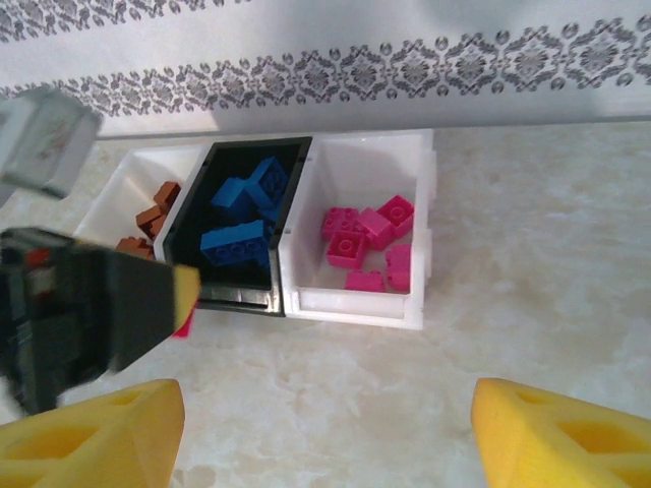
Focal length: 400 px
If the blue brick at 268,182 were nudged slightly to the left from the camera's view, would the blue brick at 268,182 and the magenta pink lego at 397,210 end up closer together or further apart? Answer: Further apart.
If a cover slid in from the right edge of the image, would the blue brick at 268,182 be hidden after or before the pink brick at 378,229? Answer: After.
